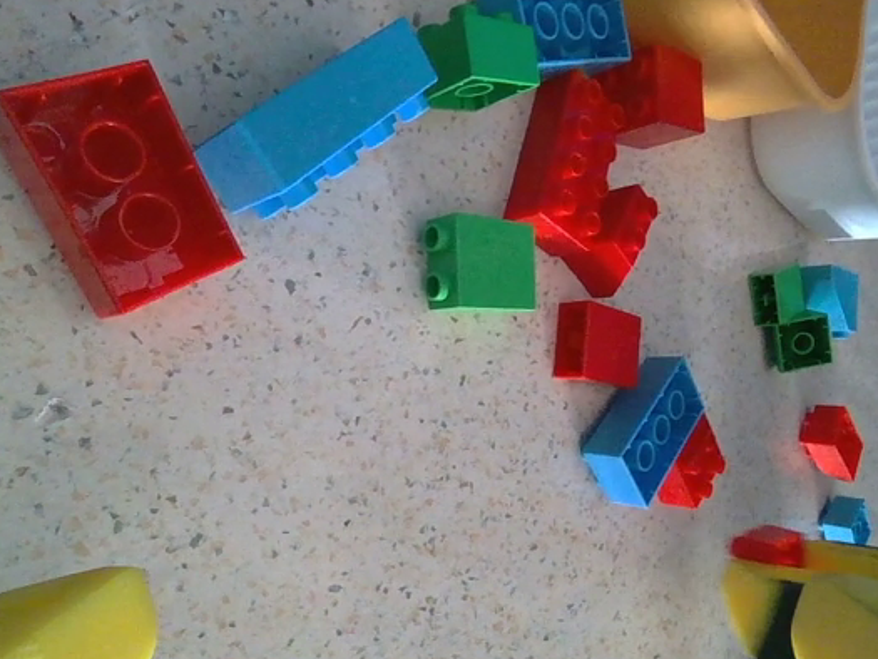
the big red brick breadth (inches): 1.4
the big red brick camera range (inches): 5.5
